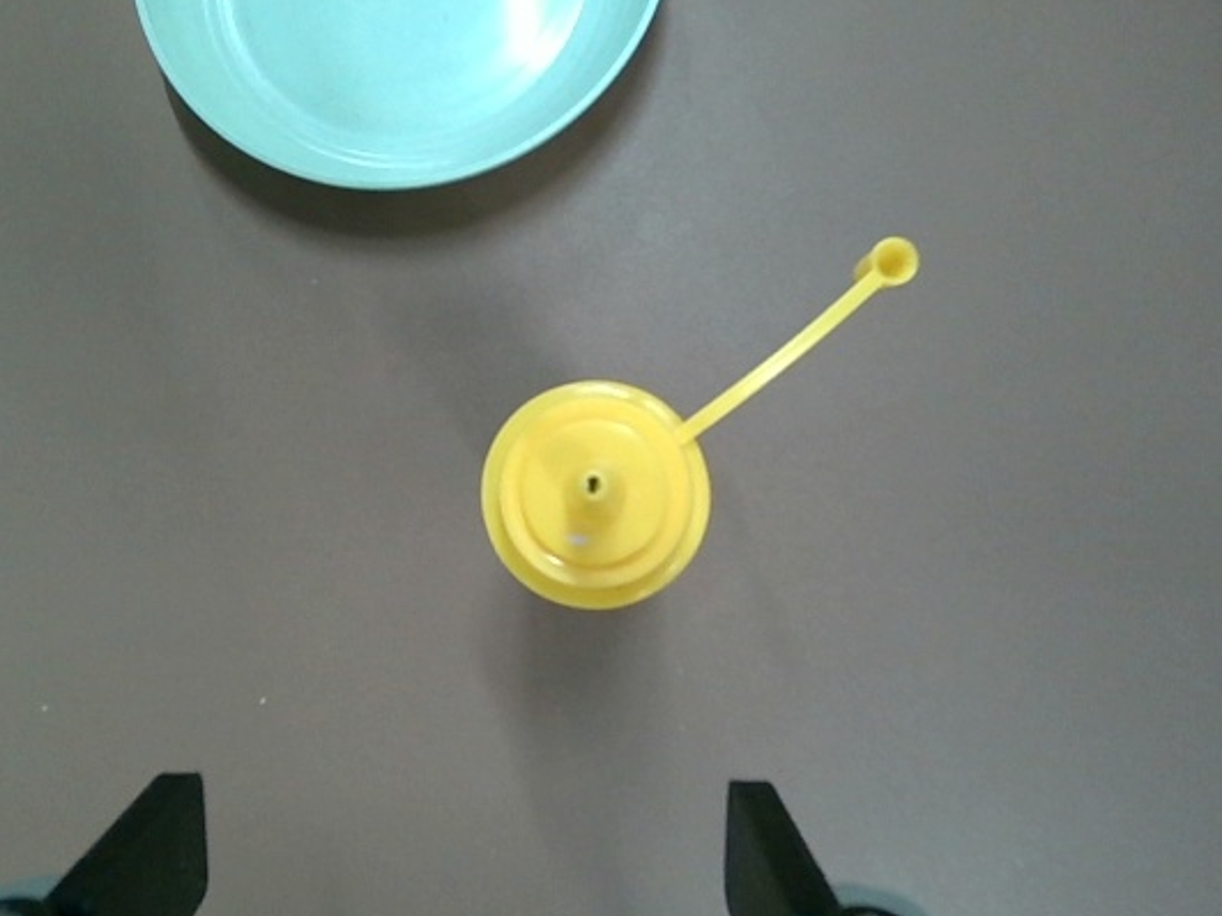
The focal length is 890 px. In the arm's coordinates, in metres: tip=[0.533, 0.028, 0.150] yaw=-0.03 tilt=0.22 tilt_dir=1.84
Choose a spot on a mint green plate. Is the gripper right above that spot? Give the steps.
Mint green plate: pixel (360, 51)
Where the gripper would land: (527, 683)
Offset right in the image ≈ -0.060 m
Offset up in the image ≈ 0.237 m
Image right, in the arm's axes = (cos(yaw), sin(yaw)) = (cos(-0.03), sin(-0.03)) = (1.000, -0.030)
Image up, in the arm's axes = (-sin(yaw), cos(yaw)) = (0.030, 1.000)
Move = offset right × image right + offset up × image up = -0.060 × (1.000, -0.030) + 0.237 × (0.030, 1.000) = (-0.053, 0.239) m
New position = tip + move = (0.533, 0.028) + (-0.053, 0.239) = (0.480, 0.267) m
Distance to move = √((-0.053)² + 0.239²) = 0.245 m
Lined up (within 0.02 m)? 0.245 ≥ 0.02, so no
